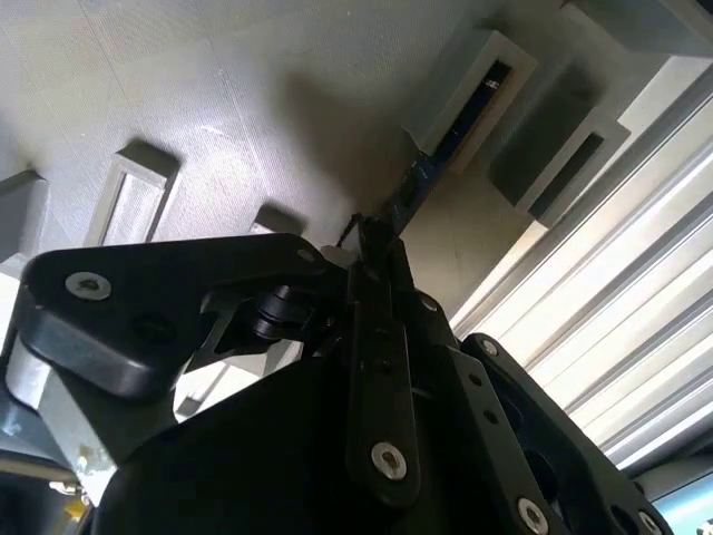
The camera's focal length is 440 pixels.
**Question:** is the spot at (x=509, y=155) further away than 22 cm from cam
A: No B: Yes
**Answer:** A: No

**Question:** From this vantage point, how far off is the spot at (x=625, y=389)?
A: 33.1 cm B: 50.7 cm C: 21.6 cm
**Answer:** C: 21.6 cm

**Question:** depth of the spot at (x=58, y=331)
A: 2.4 cm B: 6.4 cm C: 3.9 cm
**Answer:** B: 6.4 cm

**Question:** How far are the spot at (x=674, y=262) and the spot at (x=270, y=467) from each other?
A: 9.9 cm B: 18.8 cm
**Answer:** B: 18.8 cm

**Question:** Kindly provide the distance between the spot at (x=509, y=155) and the spot at (x=276, y=159).
A: 14.5 cm B: 26.7 cm C: 7.9 cm
**Answer:** C: 7.9 cm

**Question:** Range to the spot at (x=674, y=262)?
A: 1.7 cm B: 3.7 cm C: 18.0 cm D: 8.2 cm
**Answer:** C: 18.0 cm

**Question:** what is distance of the spot at (x=593, y=154) to the camera
A: 43.7 cm B: 29.1 cm C: 12.9 cm D: 19.3 cm
**Answer:** C: 12.9 cm

**Question:** Compare the depth of the spot at (x=276, y=159) and the spot at (x=270, y=467). Which is farther?
A: the spot at (x=270, y=467) B: the spot at (x=276, y=159)
**Answer:** B: the spot at (x=276, y=159)

